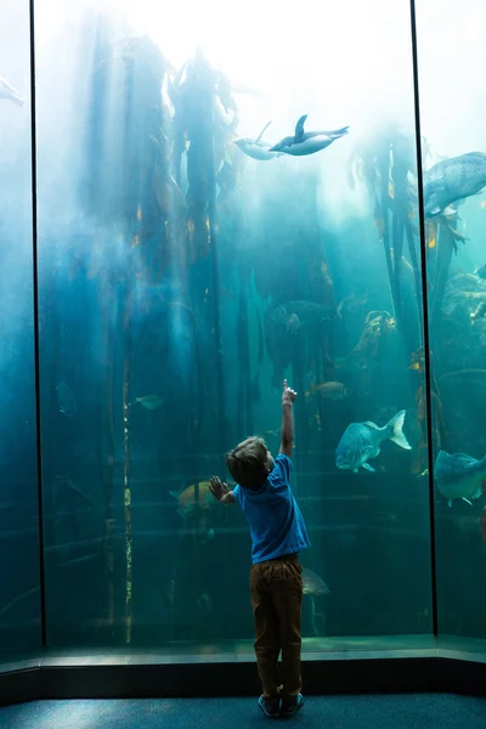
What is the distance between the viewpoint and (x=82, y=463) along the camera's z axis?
13.1 feet

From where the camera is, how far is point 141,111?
4145 millimetres

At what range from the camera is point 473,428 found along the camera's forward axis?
369 cm

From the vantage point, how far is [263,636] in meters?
2.55

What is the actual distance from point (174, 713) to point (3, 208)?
2881mm

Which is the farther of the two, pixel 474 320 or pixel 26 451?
pixel 474 320

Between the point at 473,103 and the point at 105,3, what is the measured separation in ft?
8.34

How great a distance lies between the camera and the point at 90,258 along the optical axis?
4.02 metres

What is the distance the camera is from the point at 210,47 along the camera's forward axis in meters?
4.15

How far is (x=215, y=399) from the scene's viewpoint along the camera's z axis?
14.9 ft

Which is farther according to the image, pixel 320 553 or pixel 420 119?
pixel 320 553

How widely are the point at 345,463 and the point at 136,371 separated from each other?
160 centimetres

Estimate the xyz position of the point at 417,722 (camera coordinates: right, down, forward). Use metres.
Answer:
(0.74, 1.53, 2.55)

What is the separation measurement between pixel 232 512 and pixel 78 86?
3.31 meters

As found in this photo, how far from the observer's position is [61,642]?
11.9ft

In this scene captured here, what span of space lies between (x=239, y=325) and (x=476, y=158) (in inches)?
78.8

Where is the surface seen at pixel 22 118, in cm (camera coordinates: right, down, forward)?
(-134, -149, 362)

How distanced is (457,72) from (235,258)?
1.89 meters

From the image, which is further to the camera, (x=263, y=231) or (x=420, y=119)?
(x=263, y=231)

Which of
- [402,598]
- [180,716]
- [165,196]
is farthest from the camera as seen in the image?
[402,598]

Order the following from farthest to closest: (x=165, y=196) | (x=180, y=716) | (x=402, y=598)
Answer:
1. (x=402, y=598)
2. (x=165, y=196)
3. (x=180, y=716)

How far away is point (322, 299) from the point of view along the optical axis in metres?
4.52

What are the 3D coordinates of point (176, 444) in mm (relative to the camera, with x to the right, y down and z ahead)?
(-489, 588, 4410)
